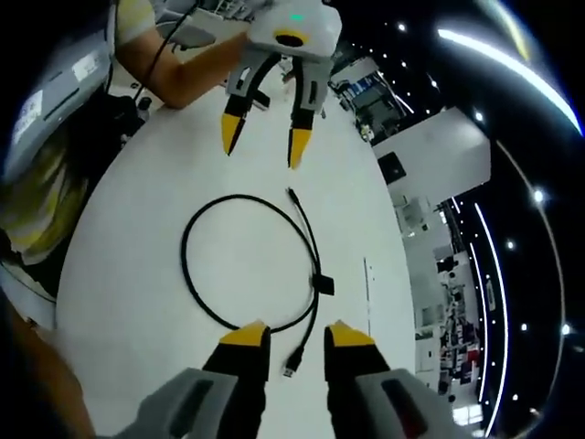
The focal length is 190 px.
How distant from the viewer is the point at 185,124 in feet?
0.794

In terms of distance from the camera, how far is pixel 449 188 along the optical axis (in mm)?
2486

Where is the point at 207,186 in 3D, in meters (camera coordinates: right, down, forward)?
(-0.125, -0.066, 0.246)

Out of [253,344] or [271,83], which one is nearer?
[253,344]

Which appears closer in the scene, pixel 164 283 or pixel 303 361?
pixel 164 283

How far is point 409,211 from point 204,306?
2846 mm

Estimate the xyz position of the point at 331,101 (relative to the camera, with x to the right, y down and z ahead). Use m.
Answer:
(0.255, -0.935, 1.119)

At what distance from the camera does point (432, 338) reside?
1500 millimetres

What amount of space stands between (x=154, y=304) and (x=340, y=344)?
0.182m

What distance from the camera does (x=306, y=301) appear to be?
30.6 centimetres

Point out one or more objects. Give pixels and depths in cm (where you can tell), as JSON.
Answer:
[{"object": "black charging cable", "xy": [184, 248]}, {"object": "white round table", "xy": [137, 183], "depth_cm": 16.9}]

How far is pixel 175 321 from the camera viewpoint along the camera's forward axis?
6.27 inches

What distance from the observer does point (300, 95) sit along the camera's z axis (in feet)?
0.559

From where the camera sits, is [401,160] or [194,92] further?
[401,160]

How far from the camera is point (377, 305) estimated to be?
1.639ft

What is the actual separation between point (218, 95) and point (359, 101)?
648.8 centimetres

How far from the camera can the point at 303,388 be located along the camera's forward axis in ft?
0.756

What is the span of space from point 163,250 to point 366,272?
1.591ft
